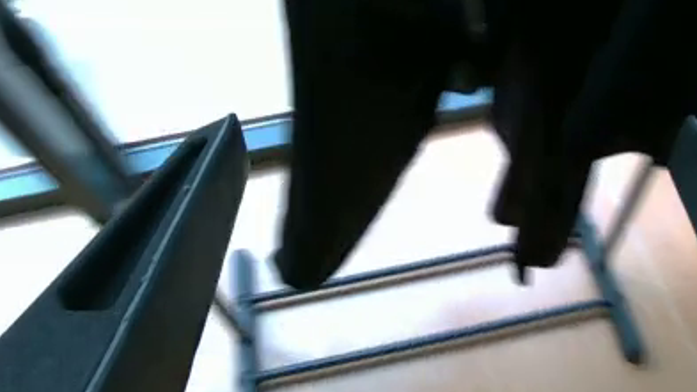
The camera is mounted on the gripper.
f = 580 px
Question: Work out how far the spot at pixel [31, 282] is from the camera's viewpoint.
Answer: The spot at pixel [31, 282] sits about 1379 mm away.

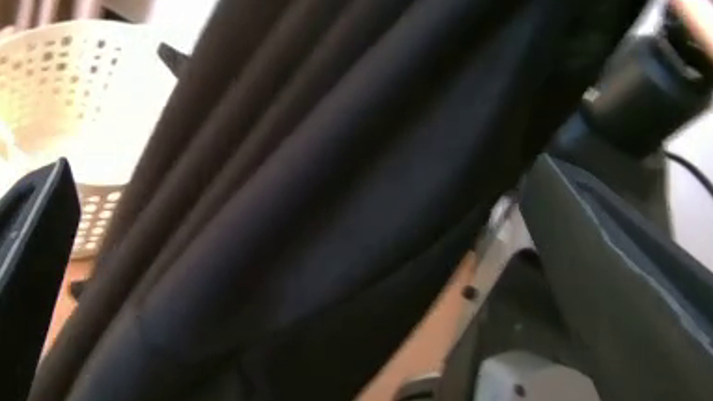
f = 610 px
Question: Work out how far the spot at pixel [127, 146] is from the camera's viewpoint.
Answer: The spot at pixel [127, 146] sits about 1331 mm away.

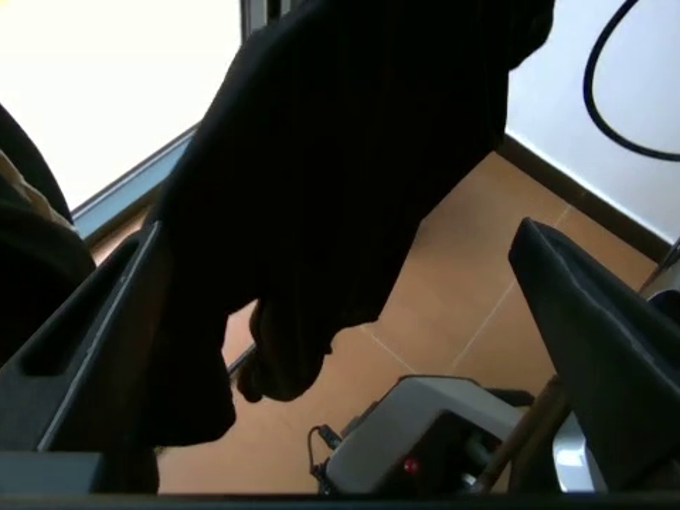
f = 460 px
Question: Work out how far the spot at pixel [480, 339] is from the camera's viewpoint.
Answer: The spot at pixel [480, 339] sits about 1358 mm away.

